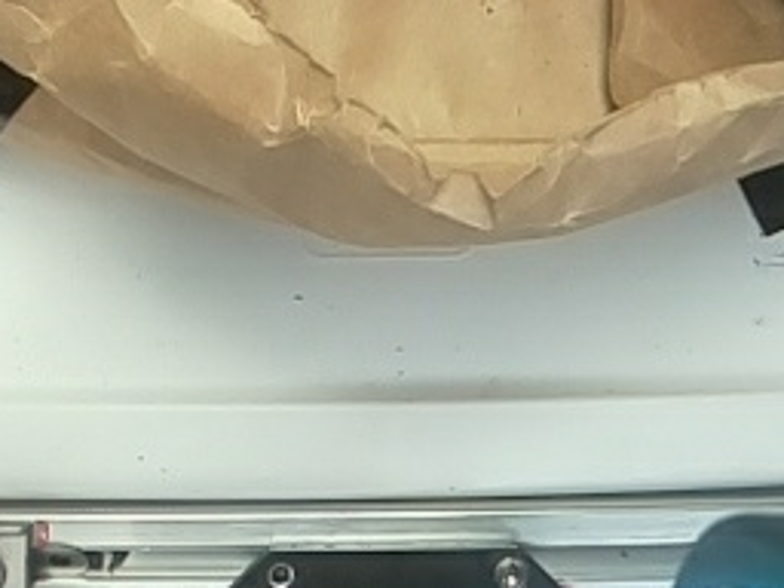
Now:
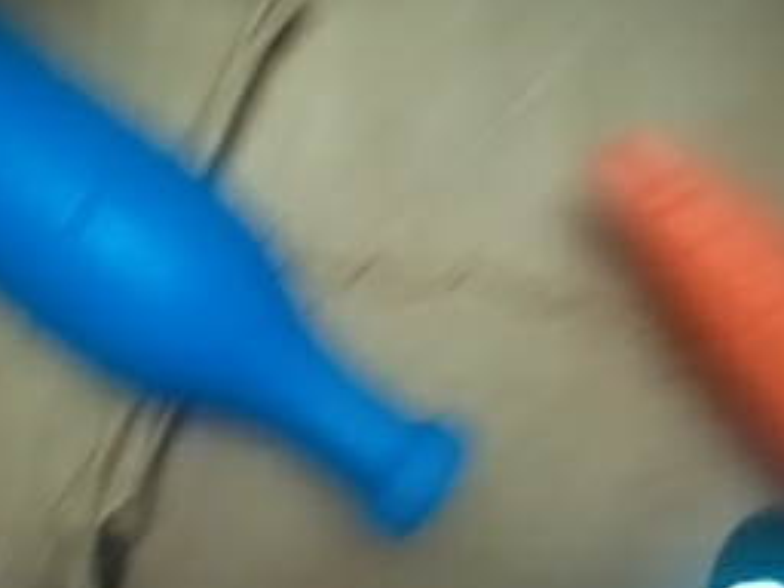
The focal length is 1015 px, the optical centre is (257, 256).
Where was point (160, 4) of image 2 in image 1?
out of view
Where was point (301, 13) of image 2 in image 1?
out of view
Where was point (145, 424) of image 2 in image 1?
out of view
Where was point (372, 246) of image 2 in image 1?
out of view
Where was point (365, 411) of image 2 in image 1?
out of view
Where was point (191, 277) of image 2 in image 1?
out of view
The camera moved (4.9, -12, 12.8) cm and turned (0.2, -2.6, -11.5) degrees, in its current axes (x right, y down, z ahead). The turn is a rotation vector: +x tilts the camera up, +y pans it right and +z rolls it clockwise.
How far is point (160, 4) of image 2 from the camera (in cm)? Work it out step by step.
In image 1: out of view, so can't triangulate
Depth by eye ≈ 17.2 cm
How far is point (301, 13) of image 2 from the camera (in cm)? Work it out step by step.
In image 1: out of view, so can't triangulate
Depth by eye ≈ 17.2 cm
